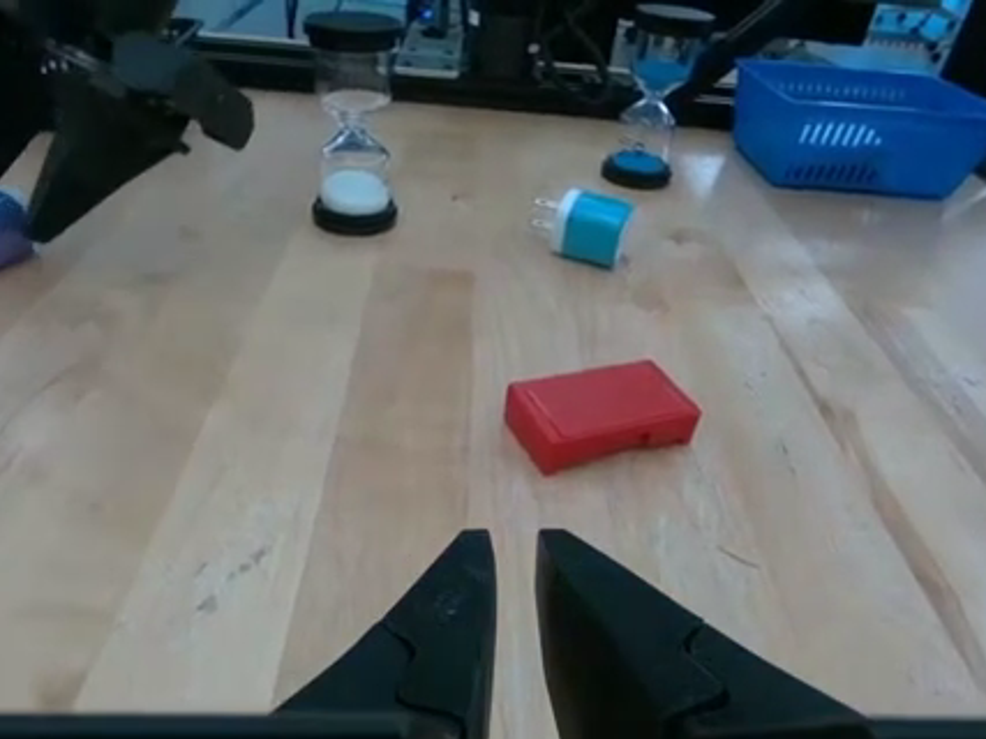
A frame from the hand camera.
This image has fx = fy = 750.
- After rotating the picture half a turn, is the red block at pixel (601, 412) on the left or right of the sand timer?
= left
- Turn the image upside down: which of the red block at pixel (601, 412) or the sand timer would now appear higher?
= the red block
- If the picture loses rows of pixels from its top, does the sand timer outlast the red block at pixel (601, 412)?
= no
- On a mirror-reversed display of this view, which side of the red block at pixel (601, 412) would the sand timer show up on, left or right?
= right
